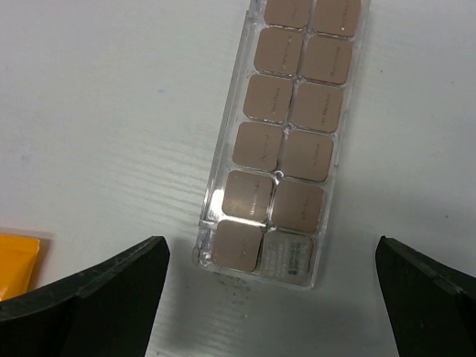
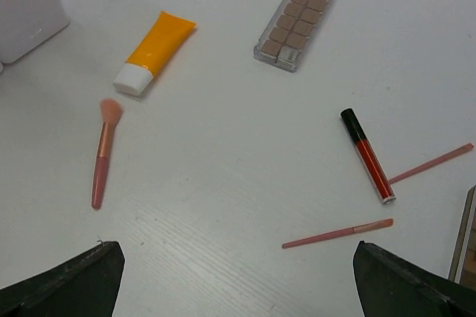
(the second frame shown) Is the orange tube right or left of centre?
left
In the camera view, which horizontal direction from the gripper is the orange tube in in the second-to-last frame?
left
